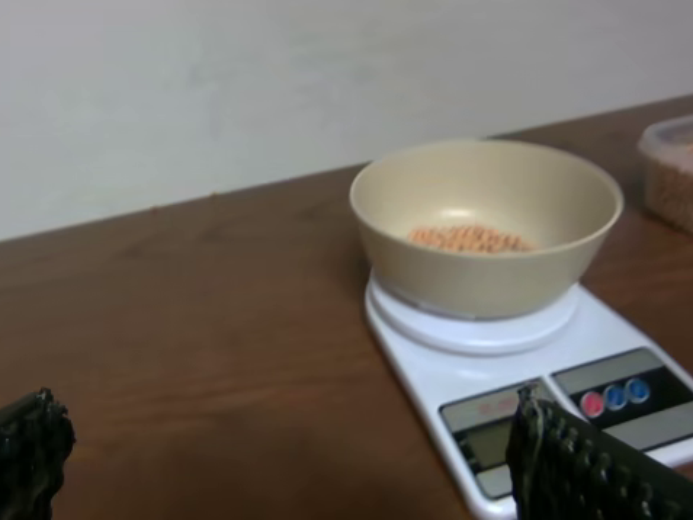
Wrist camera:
Q1. Forward distance along the gripper's pointing direction, fingertips to the small white rectangular kitchen scale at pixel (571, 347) (mm)? No need to be exact. Return JSON.
A1. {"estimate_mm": 166}

Q2. Measure the sideways offset of the bowl at pixel (523, 188) from the jaws. Use mm. No need to be exact. Return JSON. Use signs: + is right.
A2. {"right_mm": 176}

Q3. To grab the small white rectangular kitchen scale, do I steer left or right? Return JSON.
A3. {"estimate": "right"}

Q4. Checking: how far is the bowl at pixel (523, 188) from my camera right now (mm)? No need to be exact. Return JSON.
A4. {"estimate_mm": 359}

